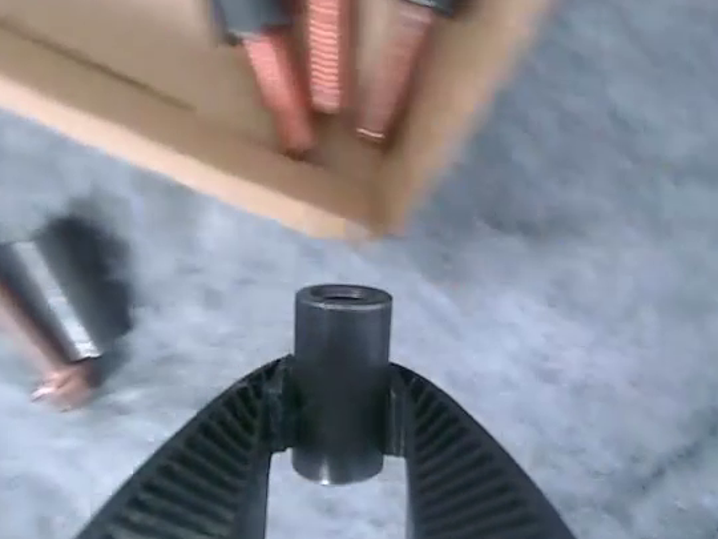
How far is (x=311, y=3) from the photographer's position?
14.4 centimetres

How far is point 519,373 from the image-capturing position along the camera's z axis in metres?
0.178

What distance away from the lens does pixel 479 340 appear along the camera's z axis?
0.175 meters

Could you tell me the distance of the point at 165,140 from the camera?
0.128 m

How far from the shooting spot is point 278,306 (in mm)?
175

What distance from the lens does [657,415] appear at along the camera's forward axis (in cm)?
17.9

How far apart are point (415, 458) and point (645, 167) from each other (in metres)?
0.106

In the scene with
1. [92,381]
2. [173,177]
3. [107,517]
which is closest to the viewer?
[107,517]

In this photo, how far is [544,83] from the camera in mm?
154

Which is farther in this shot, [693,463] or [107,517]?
[693,463]

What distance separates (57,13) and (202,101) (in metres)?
0.040

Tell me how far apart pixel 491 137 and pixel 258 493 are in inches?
4.19

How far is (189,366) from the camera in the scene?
181 millimetres

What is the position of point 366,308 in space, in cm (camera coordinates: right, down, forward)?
(0.1, 0.7, 11.4)

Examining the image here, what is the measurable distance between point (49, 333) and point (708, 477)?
20.0 centimetres

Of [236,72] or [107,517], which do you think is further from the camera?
[236,72]

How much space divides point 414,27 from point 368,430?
0.303 feet

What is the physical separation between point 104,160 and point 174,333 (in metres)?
0.052

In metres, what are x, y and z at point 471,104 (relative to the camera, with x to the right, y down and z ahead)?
(0.022, -0.033, 0.121)

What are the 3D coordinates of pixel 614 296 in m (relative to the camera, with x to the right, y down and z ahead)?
(0.072, 0.007, 0.170)

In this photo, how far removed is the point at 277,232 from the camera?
16.8cm

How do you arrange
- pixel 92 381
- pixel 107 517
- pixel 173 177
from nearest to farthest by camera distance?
pixel 107 517, pixel 173 177, pixel 92 381
